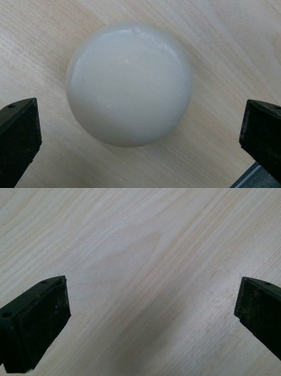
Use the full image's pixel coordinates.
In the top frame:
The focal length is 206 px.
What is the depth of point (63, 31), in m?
0.128
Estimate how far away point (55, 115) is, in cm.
13.9
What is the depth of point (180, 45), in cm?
13.3
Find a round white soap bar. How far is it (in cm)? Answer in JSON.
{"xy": [130, 83], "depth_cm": 10.0}
